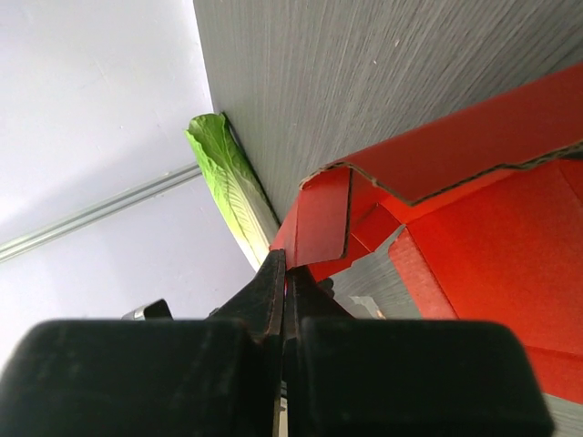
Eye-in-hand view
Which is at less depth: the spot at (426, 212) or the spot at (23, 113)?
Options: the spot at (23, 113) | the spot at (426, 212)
the spot at (426, 212)
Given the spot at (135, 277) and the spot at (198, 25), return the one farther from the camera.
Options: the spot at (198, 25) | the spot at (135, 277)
the spot at (135, 277)
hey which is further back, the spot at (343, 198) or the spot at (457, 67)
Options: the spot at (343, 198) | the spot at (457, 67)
the spot at (457, 67)
